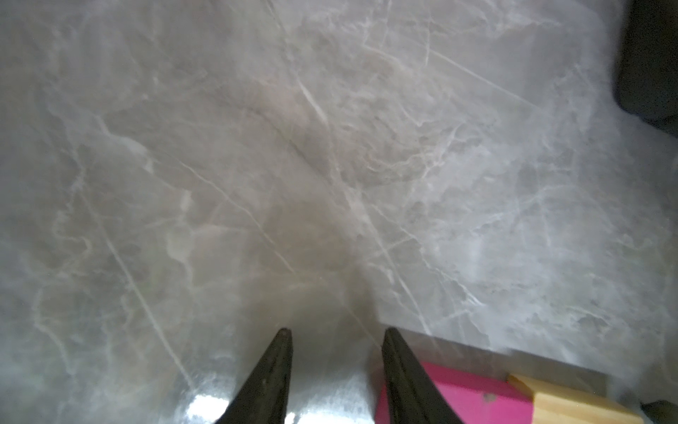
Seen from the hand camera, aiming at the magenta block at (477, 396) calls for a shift down.
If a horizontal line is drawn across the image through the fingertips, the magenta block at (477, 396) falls below it.
